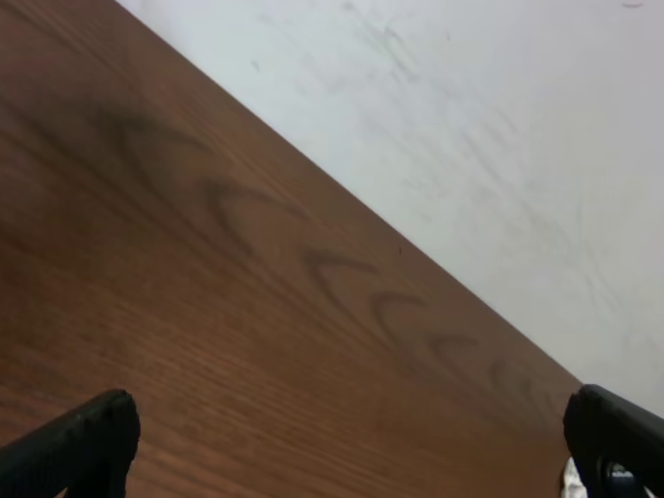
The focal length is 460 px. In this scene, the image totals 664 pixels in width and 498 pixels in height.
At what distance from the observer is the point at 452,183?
18.28 inches

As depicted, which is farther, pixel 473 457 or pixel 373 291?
pixel 473 457

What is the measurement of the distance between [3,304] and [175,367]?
10.7 cm

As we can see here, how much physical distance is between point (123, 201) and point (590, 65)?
14.13 inches

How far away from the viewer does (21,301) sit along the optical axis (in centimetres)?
26.7

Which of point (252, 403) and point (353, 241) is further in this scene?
point (353, 241)

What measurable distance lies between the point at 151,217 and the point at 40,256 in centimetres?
7.6

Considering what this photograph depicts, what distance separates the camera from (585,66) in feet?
1.111

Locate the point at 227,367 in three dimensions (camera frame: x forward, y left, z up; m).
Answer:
(0.344, 0.077, -0.088)

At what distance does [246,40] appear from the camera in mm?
373

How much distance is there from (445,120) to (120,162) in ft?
0.873

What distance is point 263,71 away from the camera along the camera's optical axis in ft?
1.292

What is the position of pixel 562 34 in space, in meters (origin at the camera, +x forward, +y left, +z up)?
(0.322, -0.168, 0.156)

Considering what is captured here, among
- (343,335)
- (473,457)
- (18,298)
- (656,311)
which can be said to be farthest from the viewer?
(656,311)

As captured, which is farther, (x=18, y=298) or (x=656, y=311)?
(x=656, y=311)

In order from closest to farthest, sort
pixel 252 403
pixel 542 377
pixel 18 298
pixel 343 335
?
pixel 18 298 < pixel 252 403 < pixel 343 335 < pixel 542 377

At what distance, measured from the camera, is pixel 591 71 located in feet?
1.119

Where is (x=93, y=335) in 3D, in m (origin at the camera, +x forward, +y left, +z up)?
(0.288, 0.147, -0.053)

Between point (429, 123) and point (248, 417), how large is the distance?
29.0 centimetres

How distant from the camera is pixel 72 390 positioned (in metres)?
0.272

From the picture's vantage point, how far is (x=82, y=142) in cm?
31.6

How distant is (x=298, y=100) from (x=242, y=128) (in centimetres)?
5.7

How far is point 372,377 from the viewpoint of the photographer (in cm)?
44.7
